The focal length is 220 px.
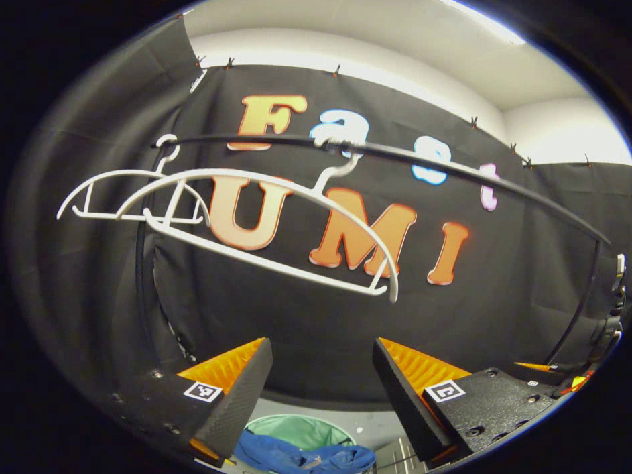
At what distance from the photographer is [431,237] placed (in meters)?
0.790

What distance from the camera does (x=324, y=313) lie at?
0.794 metres

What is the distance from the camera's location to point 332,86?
71.1cm

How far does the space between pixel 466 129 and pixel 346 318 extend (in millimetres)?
1208

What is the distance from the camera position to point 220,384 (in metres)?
0.074

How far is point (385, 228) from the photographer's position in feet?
2.465

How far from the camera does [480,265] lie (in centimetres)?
83.8

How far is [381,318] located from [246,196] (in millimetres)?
757

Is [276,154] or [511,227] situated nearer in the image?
[276,154]

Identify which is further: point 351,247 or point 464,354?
point 464,354

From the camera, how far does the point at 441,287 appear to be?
824 millimetres

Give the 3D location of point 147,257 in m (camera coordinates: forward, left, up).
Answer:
(0.671, 0.691, -0.090)

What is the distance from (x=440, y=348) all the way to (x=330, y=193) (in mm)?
1071

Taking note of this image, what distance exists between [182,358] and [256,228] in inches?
34.92

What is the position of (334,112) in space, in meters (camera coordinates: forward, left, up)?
(0.715, -0.067, 0.561)

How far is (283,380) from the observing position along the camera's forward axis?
0.858 meters

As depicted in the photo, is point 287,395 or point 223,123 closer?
point 223,123

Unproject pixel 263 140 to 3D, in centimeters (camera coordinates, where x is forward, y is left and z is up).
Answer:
(24.4, 6.8, 14.0)

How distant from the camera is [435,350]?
866 mm

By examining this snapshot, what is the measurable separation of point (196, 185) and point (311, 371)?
3.467 feet

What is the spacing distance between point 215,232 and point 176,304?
1.514 feet
